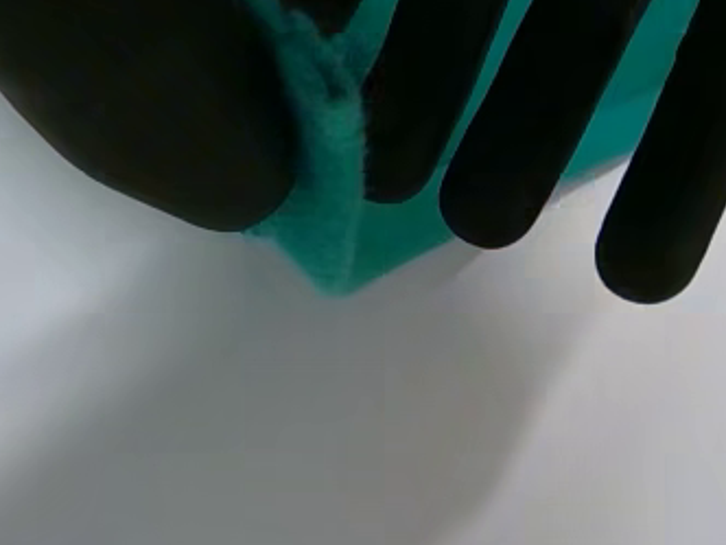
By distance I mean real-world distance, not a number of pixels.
point (554,290) to point (641,491) dist: 6 cm
camera range to point (554,290): 23 cm
d(point (141,513), point (344,489)): 4 cm
distance between point (661,484) and point (440,250): 8 cm
